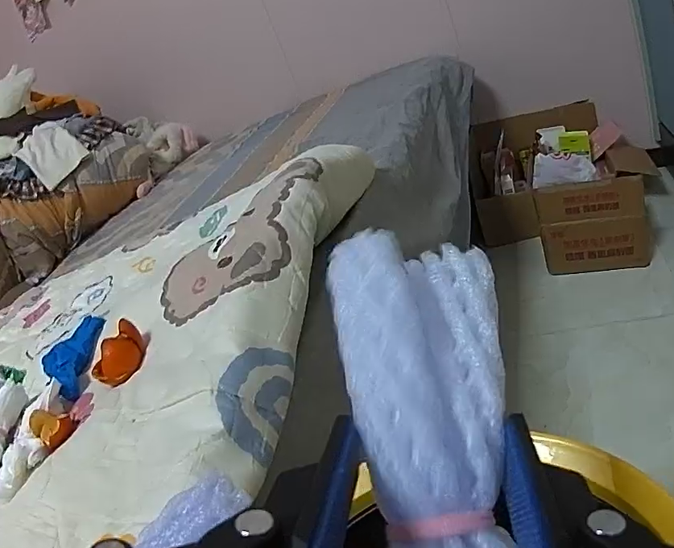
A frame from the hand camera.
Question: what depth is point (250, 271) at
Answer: 0.43 meters.

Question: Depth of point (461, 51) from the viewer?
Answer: 1.48 meters.

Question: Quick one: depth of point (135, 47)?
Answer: 1.79 meters.

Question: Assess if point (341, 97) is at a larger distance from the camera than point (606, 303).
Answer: Yes.

